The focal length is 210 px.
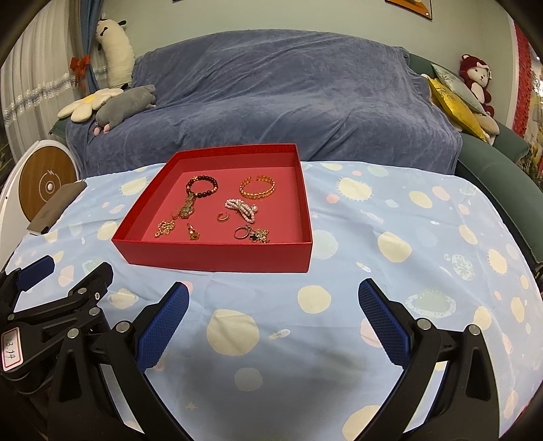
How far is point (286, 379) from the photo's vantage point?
14.1 centimetres

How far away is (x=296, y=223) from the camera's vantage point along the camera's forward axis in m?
0.280

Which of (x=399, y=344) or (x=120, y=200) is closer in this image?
(x=399, y=344)

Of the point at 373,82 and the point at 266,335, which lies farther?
the point at 373,82

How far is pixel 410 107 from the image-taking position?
83.8 cm

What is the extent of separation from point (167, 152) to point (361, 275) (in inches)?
35.81

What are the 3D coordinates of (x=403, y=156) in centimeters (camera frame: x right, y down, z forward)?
(58.3, -28.3, 76.3)

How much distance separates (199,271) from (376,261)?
214mm

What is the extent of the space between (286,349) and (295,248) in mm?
97

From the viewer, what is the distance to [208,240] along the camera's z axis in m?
0.266

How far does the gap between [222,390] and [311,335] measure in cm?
9.7

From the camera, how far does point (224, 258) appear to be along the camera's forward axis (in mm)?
208

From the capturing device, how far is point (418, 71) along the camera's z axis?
0.940 m

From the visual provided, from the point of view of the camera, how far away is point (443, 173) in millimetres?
762

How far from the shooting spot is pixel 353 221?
0.276m

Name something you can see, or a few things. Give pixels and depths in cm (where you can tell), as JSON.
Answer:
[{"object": "dark bead bracelet", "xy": [202, 186]}, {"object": "pearl strand", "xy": [242, 208]}, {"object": "red open box", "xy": [217, 260], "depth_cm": 21.2}, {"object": "gold cuff", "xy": [257, 191], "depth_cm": 34.1}]

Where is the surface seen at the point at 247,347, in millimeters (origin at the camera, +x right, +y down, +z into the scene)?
(-22, 116, 165)

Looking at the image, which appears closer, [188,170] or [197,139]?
[188,170]
